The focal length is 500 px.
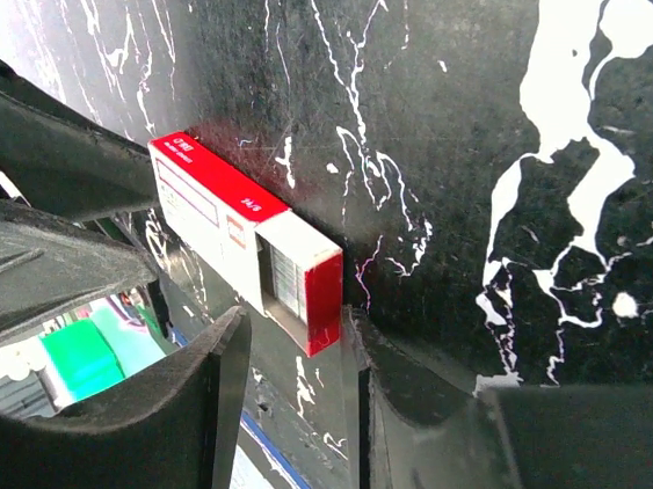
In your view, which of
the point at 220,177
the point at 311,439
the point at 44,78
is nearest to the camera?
the point at 220,177

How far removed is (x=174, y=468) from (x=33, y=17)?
306 millimetres

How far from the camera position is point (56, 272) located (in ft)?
0.545

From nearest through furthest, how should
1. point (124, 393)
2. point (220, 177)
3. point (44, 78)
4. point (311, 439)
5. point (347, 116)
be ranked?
point (124, 393) → point (347, 116) → point (220, 177) → point (311, 439) → point (44, 78)

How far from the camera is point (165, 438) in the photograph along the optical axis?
2.66 inches

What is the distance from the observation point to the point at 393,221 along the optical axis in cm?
11.9

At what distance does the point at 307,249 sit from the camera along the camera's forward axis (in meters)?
0.137

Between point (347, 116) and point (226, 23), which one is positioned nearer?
point (347, 116)

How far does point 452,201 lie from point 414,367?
34 mm

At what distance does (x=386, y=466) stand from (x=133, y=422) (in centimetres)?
3.2

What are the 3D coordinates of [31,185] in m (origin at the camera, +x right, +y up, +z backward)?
(-0.121, 0.024, -0.204)

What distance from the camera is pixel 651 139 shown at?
7.0 centimetres

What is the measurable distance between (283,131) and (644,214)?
9.0 cm

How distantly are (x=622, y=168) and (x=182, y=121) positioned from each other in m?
0.152

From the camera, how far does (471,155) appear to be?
94 mm

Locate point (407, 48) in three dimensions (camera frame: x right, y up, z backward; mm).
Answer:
(15, 37, -95)

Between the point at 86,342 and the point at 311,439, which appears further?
the point at 86,342

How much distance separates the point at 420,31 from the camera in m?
0.091

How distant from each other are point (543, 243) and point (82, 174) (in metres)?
0.177

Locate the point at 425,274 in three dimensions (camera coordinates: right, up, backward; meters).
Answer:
(0.023, -0.007, -0.118)

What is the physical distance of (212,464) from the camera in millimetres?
98

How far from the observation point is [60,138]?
7.49 inches

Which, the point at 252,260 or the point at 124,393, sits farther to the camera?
the point at 252,260
